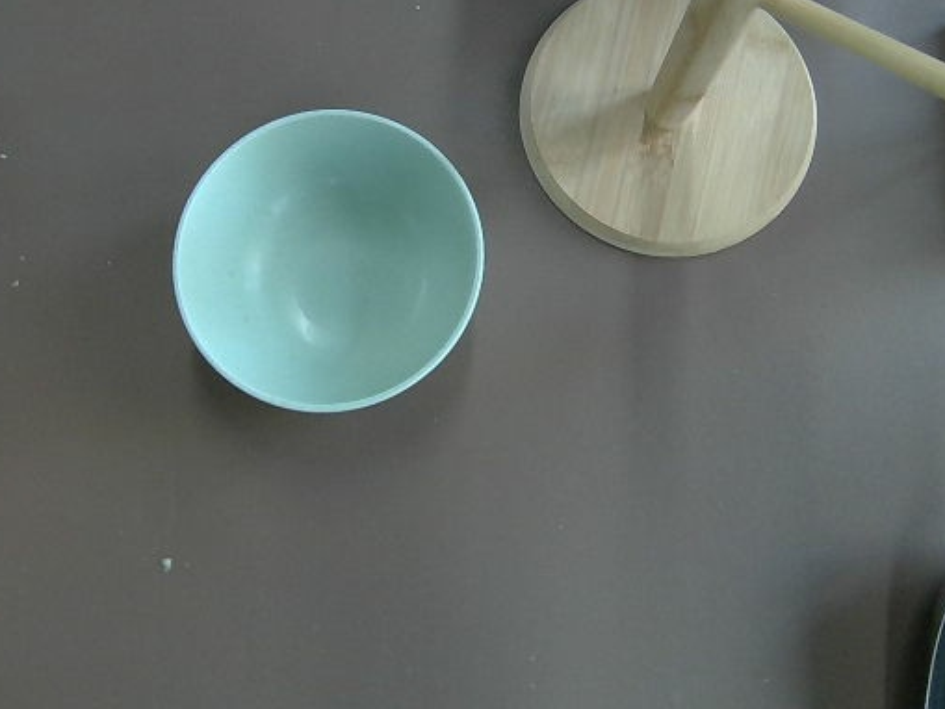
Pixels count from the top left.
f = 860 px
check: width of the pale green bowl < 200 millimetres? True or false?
true
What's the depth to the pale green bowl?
around 418 millimetres
